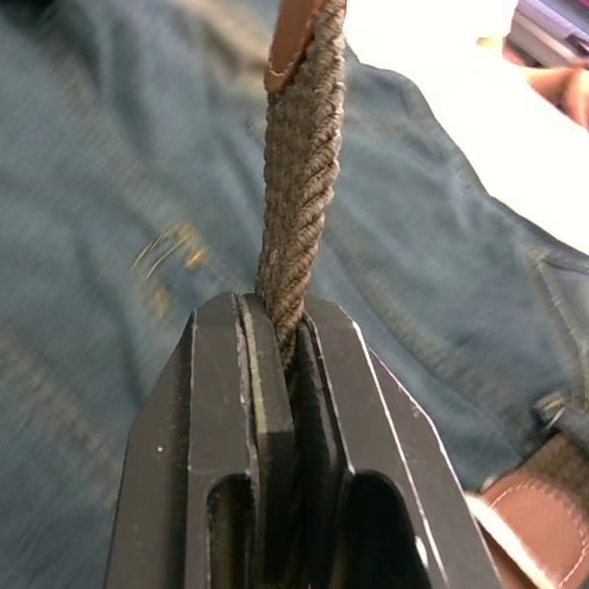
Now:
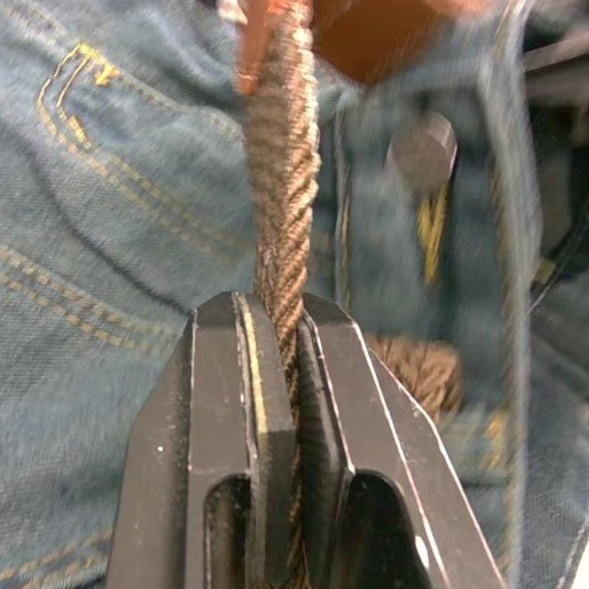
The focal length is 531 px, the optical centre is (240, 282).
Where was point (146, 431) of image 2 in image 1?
on the gripper
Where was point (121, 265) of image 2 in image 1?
hidden
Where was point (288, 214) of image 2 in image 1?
moved
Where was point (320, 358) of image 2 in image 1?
on the gripper
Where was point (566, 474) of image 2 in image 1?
out of view
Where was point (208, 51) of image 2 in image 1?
hidden
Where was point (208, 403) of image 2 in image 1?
on the gripper
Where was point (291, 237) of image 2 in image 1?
moved
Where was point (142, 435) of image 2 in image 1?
on the gripper
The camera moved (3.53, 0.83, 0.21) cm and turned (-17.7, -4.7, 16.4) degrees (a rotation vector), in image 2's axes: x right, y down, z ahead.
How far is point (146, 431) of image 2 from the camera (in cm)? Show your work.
In image 1: it moves with the camera, so can't triangulate
Estimated depth: about 6.3 cm
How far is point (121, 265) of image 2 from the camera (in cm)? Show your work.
In image 1: hidden, so can't triangulate
Estimated depth: about 15.2 cm
